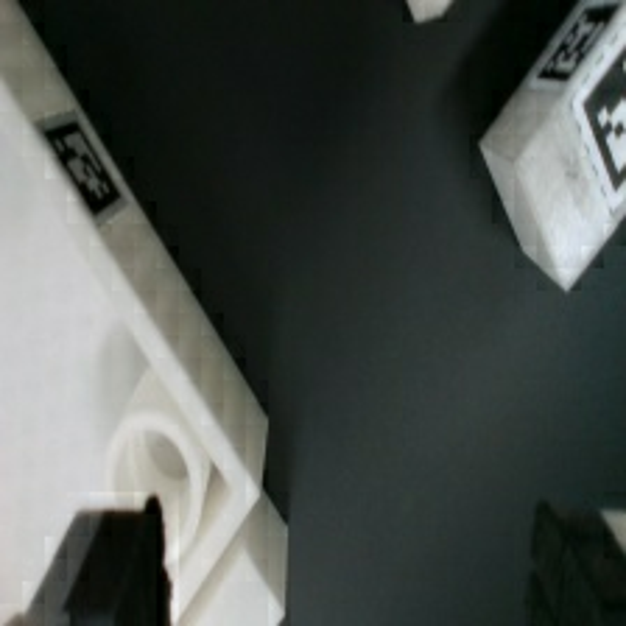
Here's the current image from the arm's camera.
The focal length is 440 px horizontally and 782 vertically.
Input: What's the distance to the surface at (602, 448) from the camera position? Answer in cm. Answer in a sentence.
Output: The surface at (602, 448) sits 18.7 centimeters from the camera.
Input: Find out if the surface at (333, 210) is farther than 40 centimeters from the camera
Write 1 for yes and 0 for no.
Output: 0
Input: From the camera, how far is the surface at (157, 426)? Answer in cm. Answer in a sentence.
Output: The surface at (157, 426) is at a depth of 14.7 centimeters.
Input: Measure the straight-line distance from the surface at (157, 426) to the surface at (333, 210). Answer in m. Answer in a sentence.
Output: From the surface at (157, 426) to the surface at (333, 210) it is 0.075 meters.
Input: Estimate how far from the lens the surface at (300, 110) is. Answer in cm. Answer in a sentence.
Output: The estimated depth of the surface at (300, 110) from the camera is 15.9 centimeters.
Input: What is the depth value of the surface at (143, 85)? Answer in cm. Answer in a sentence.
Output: The z-distance from the camera to the surface at (143, 85) is 15.6 centimeters.
